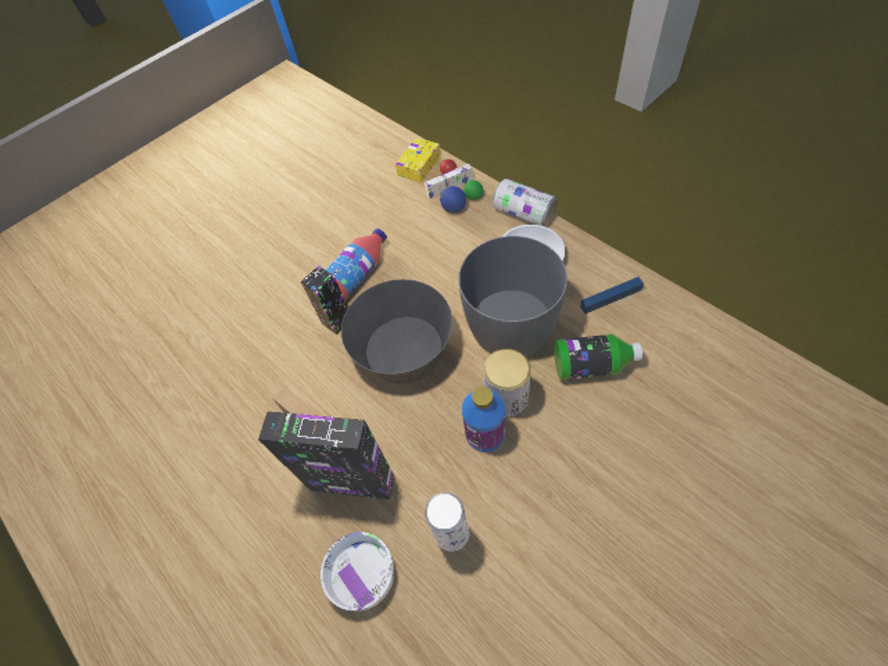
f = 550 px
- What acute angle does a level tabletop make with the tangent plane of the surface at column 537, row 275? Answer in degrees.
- ~83 degrees.
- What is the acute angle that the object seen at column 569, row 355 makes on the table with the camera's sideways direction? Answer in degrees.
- ~4 degrees.
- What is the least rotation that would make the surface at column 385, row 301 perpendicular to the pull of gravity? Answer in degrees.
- ~73 degrees.
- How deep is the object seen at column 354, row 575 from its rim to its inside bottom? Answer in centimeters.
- ~3.4 cm.
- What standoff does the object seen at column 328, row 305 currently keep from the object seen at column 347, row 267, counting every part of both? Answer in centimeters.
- ~1.1 cm.
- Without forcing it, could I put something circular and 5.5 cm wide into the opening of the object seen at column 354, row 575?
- Yes.
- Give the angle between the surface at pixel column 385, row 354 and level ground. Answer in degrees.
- ~0 degrees.
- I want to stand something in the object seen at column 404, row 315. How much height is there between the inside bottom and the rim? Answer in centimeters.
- ~8.4 cm.
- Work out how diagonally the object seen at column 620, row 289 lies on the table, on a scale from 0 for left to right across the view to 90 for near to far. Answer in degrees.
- ~23 degrees.
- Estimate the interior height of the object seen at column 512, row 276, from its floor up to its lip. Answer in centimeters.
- ~13.8 cm.
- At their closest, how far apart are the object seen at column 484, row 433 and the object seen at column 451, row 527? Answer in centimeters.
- ~11.0 cm.
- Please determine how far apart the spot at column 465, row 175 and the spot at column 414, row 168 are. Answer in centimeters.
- ~11.6 cm.
